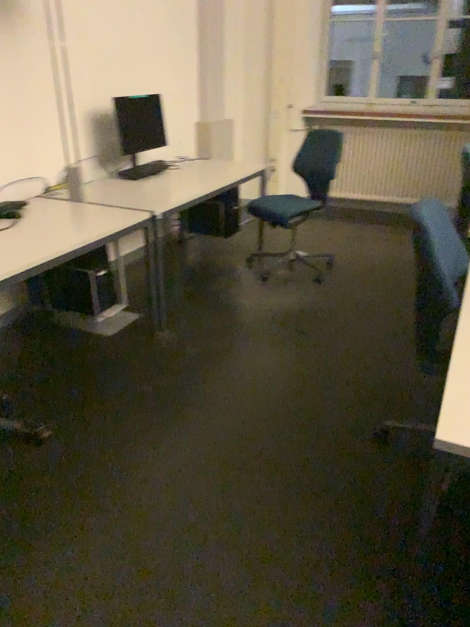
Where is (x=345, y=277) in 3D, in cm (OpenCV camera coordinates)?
(83, -22, 388)

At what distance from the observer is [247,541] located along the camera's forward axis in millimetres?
1719

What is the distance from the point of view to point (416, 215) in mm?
1849

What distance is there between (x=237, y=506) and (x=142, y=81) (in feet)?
10.8

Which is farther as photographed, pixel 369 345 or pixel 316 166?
pixel 316 166

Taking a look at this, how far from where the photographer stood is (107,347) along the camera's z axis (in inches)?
114

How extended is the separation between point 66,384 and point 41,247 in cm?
72

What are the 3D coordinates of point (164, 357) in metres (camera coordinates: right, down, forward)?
(-0.38, 0.27, 2.80)

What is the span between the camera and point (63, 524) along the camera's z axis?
5.84 feet

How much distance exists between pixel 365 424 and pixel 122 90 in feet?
9.51

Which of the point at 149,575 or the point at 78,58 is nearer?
the point at 149,575

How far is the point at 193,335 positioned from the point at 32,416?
1018mm

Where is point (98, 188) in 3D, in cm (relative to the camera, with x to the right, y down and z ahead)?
(-83, -72, 317)

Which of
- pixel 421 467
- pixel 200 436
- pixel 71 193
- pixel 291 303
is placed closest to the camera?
pixel 421 467

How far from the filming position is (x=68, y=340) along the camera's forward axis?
2.98 meters

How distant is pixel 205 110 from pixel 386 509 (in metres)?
3.97

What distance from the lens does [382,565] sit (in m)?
1.62

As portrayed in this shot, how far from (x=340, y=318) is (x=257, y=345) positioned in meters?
0.63

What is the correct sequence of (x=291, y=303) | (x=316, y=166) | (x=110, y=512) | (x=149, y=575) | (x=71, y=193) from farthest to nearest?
1. (x=316, y=166)
2. (x=291, y=303)
3. (x=71, y=193)
4. (x=110, y=512)
5. (x=149, y=575)

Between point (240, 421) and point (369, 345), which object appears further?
point (369, 345)

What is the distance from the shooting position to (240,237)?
4793 millimetres

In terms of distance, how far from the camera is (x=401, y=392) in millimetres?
2500

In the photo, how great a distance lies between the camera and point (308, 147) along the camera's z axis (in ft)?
12.6
